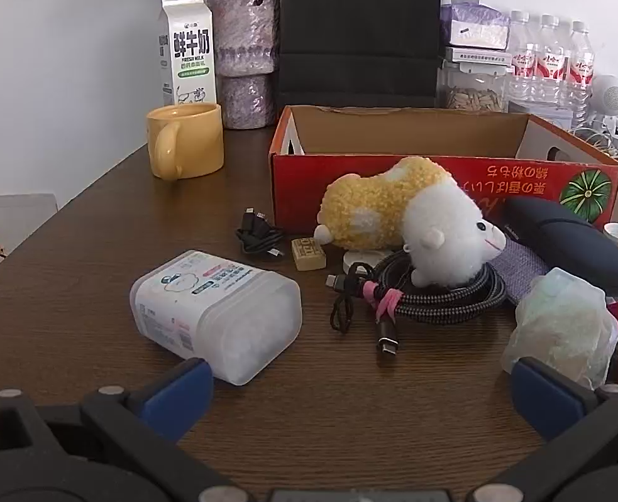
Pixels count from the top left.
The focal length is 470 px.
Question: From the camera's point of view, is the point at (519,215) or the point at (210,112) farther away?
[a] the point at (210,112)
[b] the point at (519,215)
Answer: [a]

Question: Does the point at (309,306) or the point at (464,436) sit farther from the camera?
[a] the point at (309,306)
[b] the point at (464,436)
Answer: [a]

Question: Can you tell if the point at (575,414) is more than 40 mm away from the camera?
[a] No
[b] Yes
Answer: [b]

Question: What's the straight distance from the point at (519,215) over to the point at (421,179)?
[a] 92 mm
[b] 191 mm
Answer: [a]

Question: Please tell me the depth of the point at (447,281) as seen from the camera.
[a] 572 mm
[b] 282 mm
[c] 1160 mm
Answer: [b]

